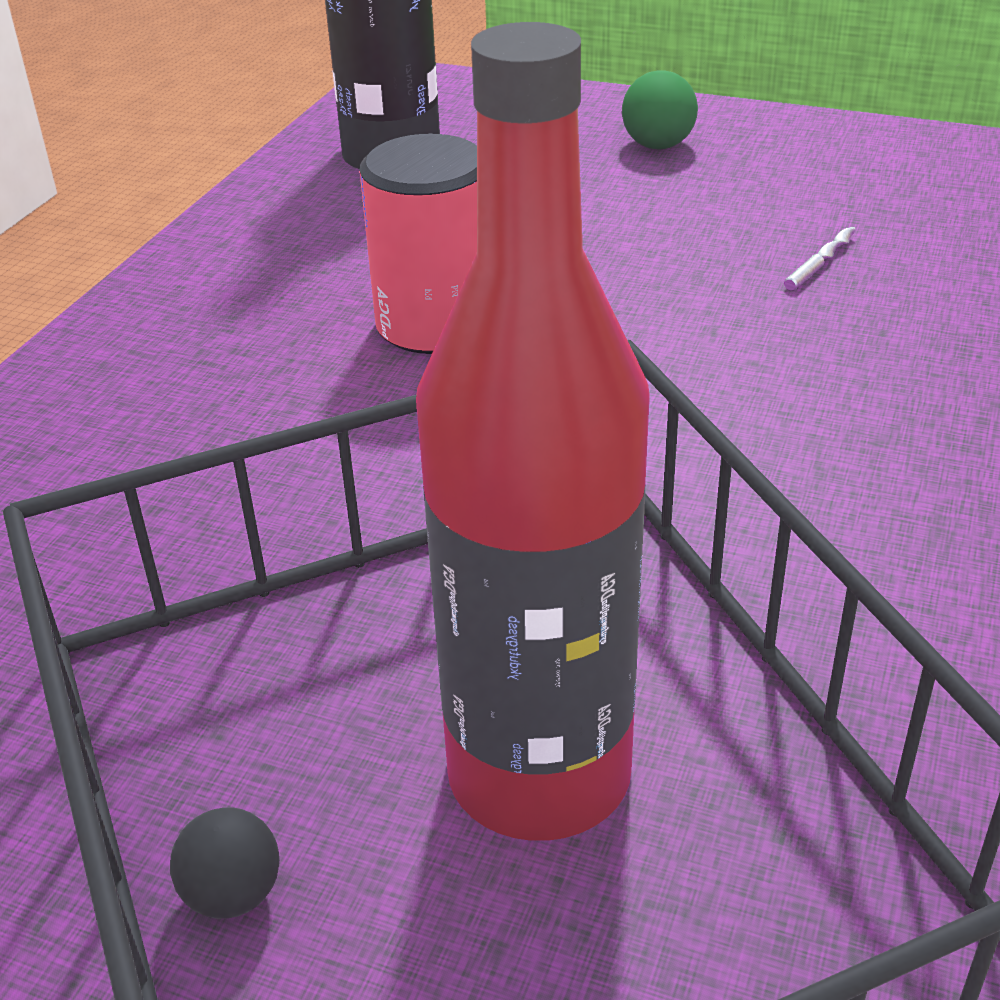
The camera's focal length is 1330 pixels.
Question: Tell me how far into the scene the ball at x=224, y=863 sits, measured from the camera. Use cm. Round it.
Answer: 48 cm

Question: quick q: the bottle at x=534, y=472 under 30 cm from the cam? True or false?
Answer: false

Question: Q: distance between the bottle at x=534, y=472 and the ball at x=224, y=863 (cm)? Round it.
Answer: 19 cm

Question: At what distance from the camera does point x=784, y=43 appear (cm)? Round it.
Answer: 134 cm

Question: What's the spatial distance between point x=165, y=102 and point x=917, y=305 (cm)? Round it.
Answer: 256 cm

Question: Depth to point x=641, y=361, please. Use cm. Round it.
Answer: 63 cm

